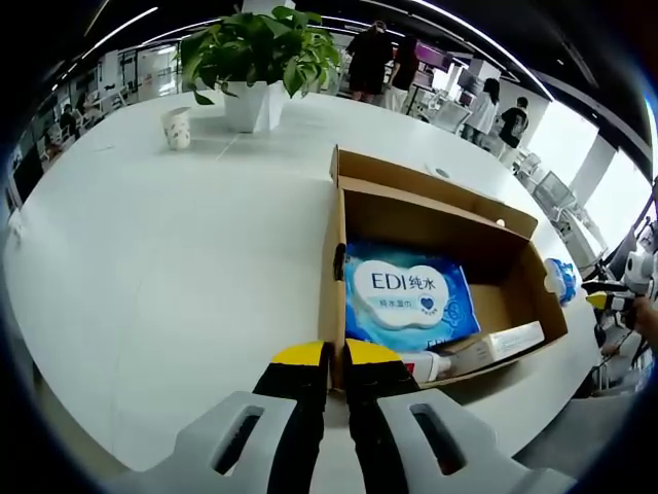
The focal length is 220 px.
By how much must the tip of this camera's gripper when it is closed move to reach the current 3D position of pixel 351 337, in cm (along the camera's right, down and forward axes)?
(1.4, 2.1, 3.2)

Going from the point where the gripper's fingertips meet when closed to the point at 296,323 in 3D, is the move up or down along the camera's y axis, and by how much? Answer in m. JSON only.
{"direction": "down", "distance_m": 0.024}

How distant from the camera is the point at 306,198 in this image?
30.9 cm

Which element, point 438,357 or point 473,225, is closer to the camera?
point 438,357

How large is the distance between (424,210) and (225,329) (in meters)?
0.22

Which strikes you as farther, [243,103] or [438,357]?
[243,103]

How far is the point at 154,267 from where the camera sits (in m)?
0.19

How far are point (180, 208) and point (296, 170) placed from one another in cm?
20.1

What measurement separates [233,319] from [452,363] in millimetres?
212

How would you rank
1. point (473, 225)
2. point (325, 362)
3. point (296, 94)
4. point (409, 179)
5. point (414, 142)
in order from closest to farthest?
point (325, 362) → point (473, 225) → point (409, 179) → point (414, 142) → point (296, 94)

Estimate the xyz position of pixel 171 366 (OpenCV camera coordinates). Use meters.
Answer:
(-0.151, 0.113, 0.130)

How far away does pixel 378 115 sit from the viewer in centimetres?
72.9

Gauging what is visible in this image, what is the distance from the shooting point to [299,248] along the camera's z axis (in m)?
0.25

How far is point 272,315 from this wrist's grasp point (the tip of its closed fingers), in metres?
0.09

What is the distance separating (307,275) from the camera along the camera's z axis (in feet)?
0.75

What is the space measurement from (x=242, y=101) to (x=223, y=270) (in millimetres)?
366

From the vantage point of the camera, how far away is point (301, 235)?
0.862ft

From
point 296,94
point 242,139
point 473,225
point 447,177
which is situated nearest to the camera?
point 473,225

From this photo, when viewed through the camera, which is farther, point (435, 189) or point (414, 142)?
point (414, 142)

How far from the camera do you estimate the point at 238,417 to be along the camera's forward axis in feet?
0.15

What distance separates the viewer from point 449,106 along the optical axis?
72.03 inches

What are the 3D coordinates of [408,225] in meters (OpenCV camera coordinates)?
(0.074, -0.018, 0.213)

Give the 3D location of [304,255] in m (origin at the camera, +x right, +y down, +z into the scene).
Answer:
(-0.036, 0.013, 0.244)

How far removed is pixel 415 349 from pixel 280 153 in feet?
1.27

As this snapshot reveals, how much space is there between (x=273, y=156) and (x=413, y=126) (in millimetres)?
669

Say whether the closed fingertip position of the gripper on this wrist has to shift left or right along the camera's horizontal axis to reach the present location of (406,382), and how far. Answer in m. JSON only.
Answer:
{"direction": "right", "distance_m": 0.029}

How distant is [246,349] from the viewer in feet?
0.54
